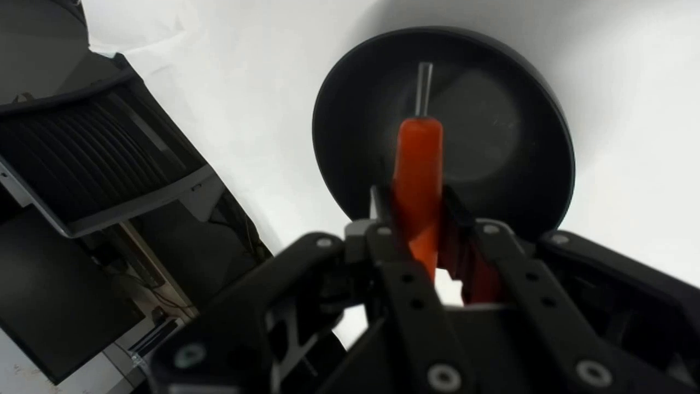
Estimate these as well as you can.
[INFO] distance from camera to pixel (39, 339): 137.5 cm
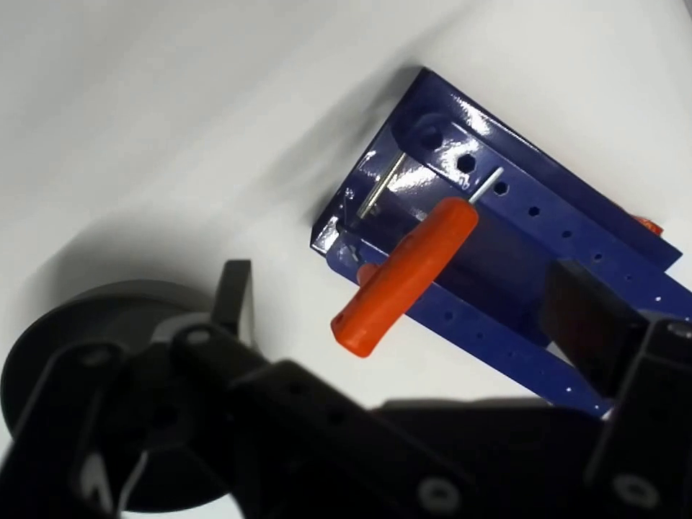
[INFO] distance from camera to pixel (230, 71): 33.6 cm
